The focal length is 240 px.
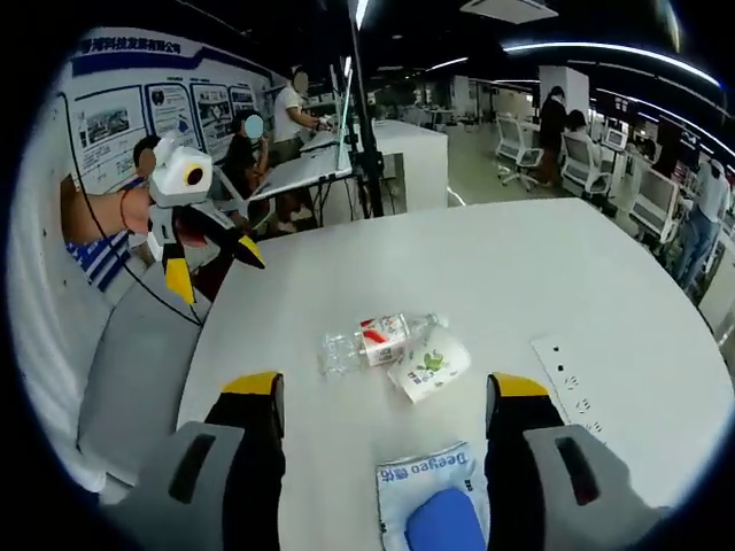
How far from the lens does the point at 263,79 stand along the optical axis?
3149 millimetres

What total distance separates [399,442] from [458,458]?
72 millimetres

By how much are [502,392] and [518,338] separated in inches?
11.15

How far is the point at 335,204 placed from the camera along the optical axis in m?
1.957

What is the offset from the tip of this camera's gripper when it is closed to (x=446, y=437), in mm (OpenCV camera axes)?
(64, 139, 91)

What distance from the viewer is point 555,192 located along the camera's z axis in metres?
2.404

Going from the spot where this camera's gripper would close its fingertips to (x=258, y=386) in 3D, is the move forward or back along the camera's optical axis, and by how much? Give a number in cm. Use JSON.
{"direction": "back", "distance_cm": 4.4}

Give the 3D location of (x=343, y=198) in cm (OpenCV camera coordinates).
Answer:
(-29.6, -57.3, 194.0)

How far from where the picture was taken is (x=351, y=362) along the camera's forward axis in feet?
0.947

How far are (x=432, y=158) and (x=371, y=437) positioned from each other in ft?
6.411

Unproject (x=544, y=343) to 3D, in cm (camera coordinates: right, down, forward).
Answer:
(24.6, 11.4, 28.8)

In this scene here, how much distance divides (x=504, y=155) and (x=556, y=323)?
2.923 metres

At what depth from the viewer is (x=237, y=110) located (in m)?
2.526

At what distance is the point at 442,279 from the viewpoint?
0.426m

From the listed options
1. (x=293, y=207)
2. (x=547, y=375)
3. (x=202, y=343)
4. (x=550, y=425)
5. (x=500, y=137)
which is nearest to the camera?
(x=550, y=425)

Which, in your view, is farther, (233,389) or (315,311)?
(315,311)

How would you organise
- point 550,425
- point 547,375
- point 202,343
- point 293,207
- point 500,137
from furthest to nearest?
1. point 500,137
2. point 293,207
3. point 202,343
4. point 547,375
5. point 550,425

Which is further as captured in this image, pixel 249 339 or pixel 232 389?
pixel 249 339

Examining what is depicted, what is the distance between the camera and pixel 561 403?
211 millimetres

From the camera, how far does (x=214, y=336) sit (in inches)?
14.32

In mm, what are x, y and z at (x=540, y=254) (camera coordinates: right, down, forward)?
(351, -28, 447)

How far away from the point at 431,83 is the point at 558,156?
134.87 inches

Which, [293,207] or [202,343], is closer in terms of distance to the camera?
[202,343]

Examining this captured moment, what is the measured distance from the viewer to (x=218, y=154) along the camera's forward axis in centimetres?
222.9

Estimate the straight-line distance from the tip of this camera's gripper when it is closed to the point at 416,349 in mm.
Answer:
140

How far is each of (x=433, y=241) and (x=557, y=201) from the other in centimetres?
54.2

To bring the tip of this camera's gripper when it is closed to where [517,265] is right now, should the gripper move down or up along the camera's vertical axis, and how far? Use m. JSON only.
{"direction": "up", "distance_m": 0.058}
